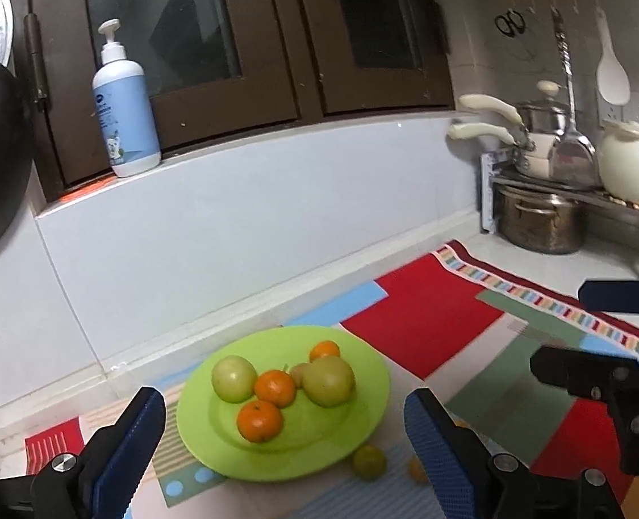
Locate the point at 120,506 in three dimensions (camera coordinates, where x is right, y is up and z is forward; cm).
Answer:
(-4.8, -6.0, 5.9)

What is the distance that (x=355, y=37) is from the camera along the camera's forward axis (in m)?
0.508

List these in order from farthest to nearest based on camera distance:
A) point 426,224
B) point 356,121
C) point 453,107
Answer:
point 453,107 > point 426,224 > point 356,121

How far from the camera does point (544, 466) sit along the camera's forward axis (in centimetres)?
21.0

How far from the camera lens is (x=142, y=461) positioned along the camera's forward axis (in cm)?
7.7

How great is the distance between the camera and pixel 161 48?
1.190 feet

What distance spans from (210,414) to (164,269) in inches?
6.66

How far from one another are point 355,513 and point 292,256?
32.2 centimetres

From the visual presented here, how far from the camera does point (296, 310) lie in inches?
18.20

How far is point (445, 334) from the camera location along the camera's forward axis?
1.318ft

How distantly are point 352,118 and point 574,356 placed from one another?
1.643 ft

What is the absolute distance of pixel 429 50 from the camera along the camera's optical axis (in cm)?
60.2

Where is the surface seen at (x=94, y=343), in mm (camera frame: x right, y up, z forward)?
(-259, -92, 332)

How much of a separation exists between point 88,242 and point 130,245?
48 millimetres

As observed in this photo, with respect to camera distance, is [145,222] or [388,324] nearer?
[145,222]

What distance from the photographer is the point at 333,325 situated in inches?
17.75

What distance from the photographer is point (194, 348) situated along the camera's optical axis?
0.393 metres

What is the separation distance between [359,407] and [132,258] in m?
0.283

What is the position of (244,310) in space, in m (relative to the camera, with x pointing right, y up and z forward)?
(-0.095, -0.064, 0.434)

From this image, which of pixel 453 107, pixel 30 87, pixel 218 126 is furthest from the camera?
pixel 453 107

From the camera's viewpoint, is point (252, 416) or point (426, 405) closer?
point (426, 405)

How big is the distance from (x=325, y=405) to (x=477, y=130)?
518 millimetres
